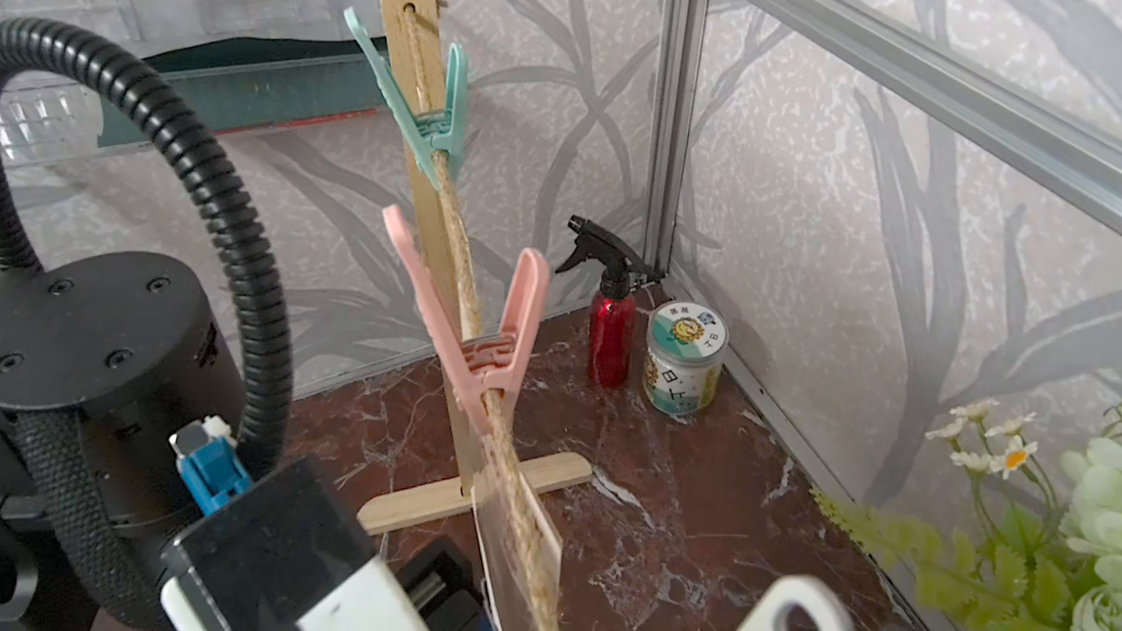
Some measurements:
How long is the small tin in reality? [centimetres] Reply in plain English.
That's around 11.5 cm.
